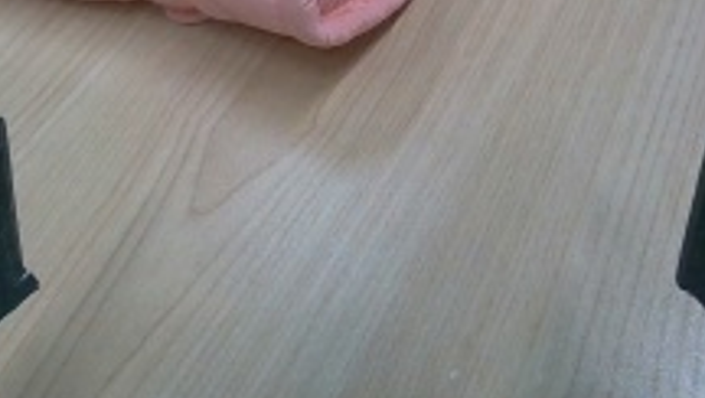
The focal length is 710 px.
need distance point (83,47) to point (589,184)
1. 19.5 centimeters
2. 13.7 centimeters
2
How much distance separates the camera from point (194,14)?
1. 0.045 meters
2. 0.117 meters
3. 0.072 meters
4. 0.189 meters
4
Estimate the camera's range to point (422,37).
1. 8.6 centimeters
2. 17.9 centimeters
2
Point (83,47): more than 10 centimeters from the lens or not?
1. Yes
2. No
1
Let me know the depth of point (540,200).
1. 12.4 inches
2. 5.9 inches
2
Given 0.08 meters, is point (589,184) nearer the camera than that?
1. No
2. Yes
1
